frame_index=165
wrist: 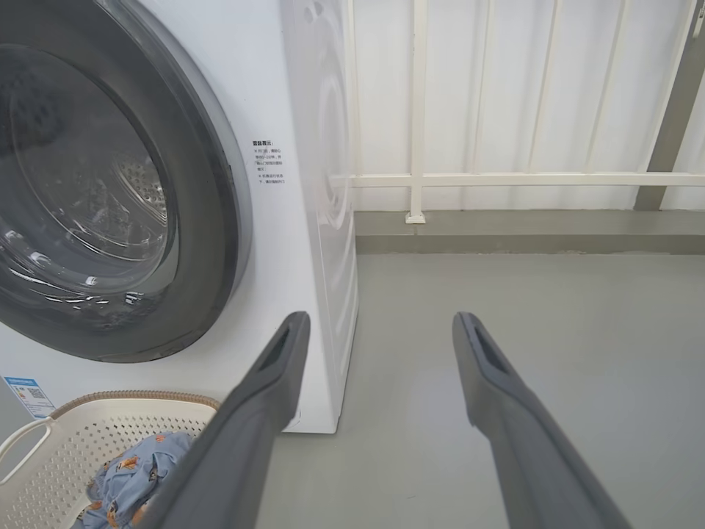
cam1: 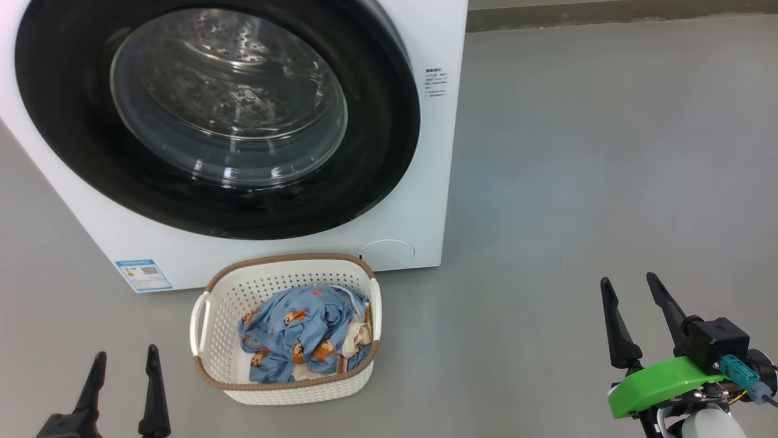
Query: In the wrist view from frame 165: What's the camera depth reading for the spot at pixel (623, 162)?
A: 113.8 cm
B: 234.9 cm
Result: A
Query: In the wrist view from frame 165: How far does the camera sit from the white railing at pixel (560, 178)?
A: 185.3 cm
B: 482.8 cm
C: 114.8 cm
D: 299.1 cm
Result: C
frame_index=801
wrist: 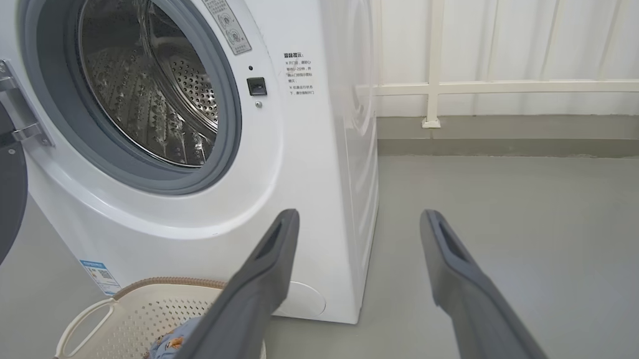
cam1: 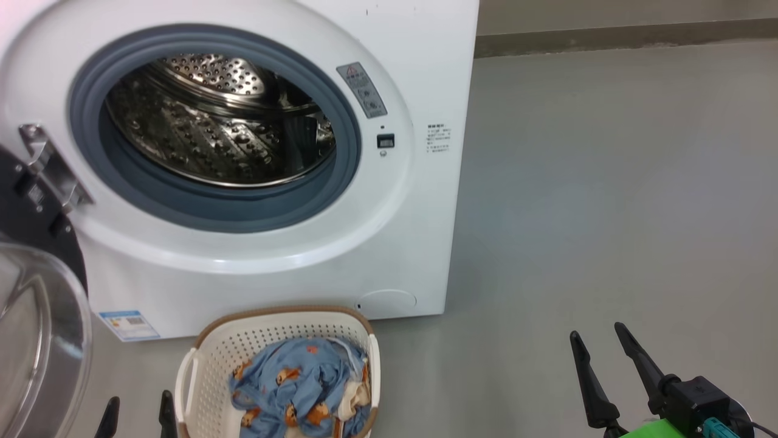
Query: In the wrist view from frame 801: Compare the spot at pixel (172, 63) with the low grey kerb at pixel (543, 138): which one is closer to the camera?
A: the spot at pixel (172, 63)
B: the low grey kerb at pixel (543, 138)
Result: A
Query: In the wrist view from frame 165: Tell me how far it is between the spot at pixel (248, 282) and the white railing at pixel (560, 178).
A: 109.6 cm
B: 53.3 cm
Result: A
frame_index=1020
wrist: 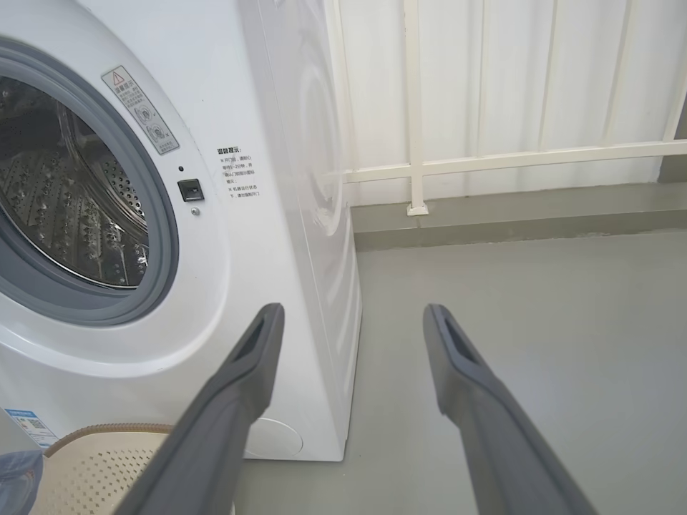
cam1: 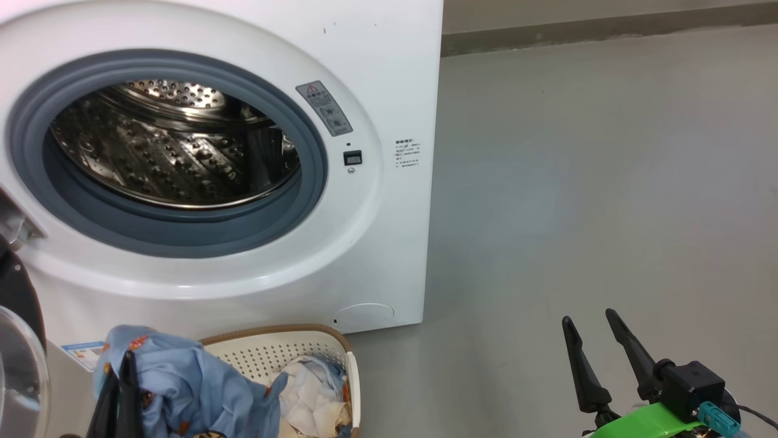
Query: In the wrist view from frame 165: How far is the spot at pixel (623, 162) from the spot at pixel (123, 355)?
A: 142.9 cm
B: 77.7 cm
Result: A
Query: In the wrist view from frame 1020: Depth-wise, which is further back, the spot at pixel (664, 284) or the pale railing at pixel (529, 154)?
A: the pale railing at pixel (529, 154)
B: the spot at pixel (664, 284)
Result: A
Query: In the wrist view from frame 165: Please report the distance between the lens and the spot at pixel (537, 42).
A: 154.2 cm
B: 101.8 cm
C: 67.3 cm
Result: B
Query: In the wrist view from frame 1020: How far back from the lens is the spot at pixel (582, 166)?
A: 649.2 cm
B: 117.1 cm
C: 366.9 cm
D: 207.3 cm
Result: B
